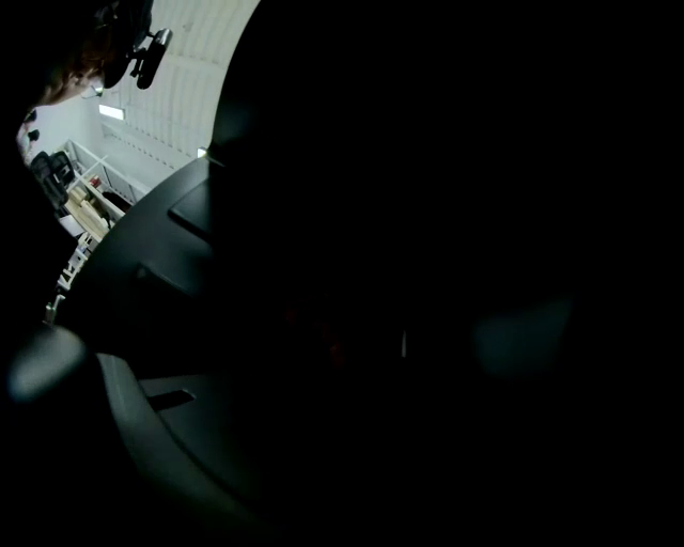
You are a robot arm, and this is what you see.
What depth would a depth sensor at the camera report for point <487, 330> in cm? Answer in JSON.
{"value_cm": 10.8}

